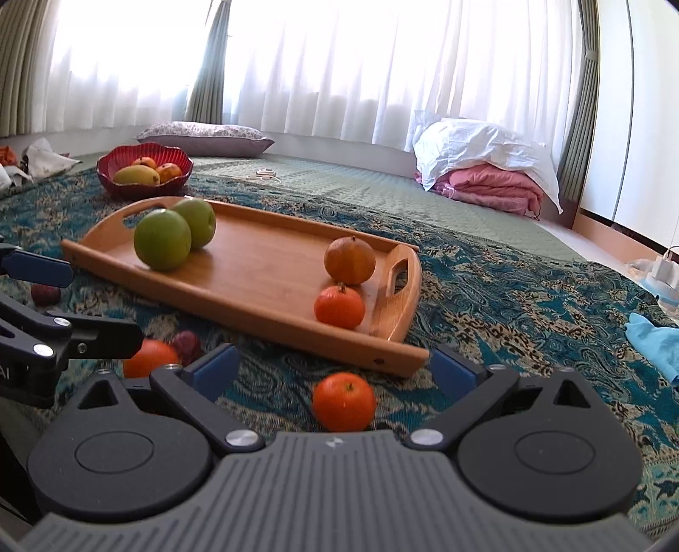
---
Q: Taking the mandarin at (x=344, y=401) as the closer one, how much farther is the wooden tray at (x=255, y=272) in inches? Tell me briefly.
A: by 6.2 inches
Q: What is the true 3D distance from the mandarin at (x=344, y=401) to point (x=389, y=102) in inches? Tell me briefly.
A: Straight line: 68.7 inches.
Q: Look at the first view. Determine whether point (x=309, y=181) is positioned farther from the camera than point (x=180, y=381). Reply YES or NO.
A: YES
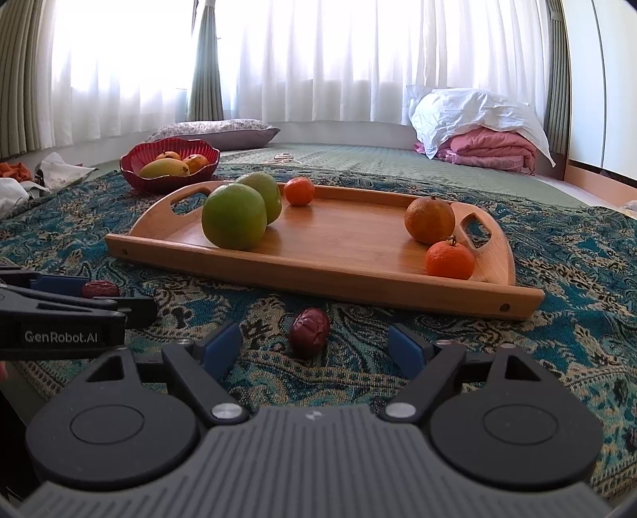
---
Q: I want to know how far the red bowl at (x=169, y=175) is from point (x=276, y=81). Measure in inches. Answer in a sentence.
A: I'd say 57.7 inches.
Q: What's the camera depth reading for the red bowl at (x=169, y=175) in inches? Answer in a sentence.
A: The camera is 19.0 inches from the red bowl at (x=169, y=175).
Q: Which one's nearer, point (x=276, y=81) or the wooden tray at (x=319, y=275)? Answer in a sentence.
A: The wooden tray at (x=319, y=275) is nearer.
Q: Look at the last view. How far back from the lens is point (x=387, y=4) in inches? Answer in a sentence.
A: The depth is 49.3 inches.
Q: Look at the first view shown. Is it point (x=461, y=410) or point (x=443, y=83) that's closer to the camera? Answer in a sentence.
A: Point (x=461, y=410) is closer to the camera.
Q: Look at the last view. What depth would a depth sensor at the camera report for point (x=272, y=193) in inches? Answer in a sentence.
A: It's roughly 11.5 inches from the lens.
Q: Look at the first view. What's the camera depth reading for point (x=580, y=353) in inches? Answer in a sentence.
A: Point (x=580, y=353) sits about 10.6 inches away.
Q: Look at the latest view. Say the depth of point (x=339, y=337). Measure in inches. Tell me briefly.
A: 6.6 inches from the camera.
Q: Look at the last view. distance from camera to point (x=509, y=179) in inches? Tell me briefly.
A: Depth: 36.5 inches.
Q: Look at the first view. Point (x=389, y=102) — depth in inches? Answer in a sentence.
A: Its depth is about 61.2 inches.
